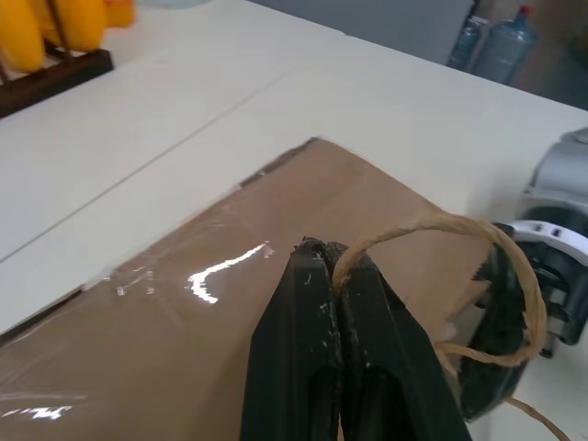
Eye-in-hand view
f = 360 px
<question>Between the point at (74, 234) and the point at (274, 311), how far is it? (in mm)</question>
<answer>248</answer>
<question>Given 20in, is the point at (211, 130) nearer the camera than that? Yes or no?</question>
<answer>Yes</answer>
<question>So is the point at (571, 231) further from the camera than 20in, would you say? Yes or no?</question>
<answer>No</answer>
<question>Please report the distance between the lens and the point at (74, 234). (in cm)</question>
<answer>26</answer>
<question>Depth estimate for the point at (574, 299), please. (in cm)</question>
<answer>19</answer>
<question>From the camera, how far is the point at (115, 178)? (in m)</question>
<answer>0.30</answer>
